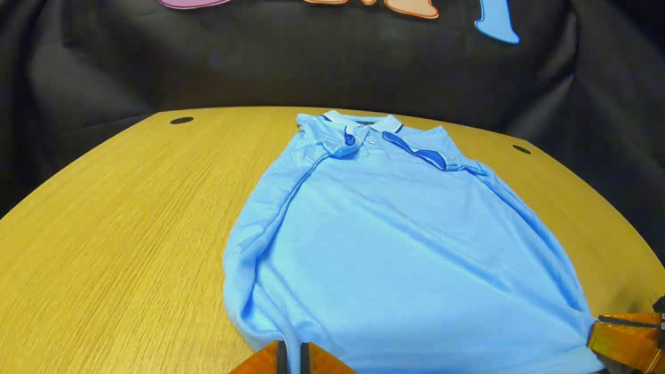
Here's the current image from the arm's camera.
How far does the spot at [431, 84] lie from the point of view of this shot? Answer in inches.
26.3 inches
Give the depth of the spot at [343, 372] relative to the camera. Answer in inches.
4.0 inches
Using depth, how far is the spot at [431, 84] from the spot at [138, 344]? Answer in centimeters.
78.4 centimeters
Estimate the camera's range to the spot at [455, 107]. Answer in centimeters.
70.3 centimeters
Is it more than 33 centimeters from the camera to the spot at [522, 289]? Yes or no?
No
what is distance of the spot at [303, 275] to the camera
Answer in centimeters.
18.9 centimeters
